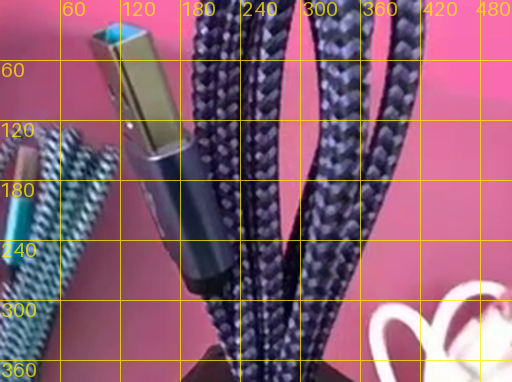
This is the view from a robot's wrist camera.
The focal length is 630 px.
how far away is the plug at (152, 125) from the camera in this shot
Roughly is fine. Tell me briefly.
From the viewpoint of this photo, the plug at (152, 125) is 79 mm away.
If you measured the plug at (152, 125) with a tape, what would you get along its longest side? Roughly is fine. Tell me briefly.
The estimated length of the plug at (152, 125) is 37 mm.
